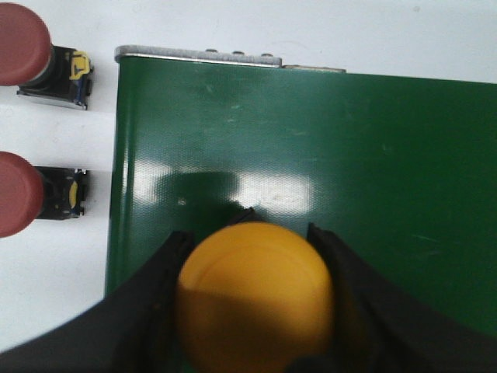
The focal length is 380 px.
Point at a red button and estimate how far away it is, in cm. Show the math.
Pixel: (21, 183)
Edges: (21, 158), (21, 229)
Size in pixels = 229 - 158 = 71 px
Physical size ≈ 3.1 cm
Distance from the camera = focal length × physical size / size in pixels = 380 × 3.1 / 71 = 16.6 cm
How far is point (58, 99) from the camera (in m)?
0.22
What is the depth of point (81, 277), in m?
0.24
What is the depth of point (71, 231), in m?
0.24
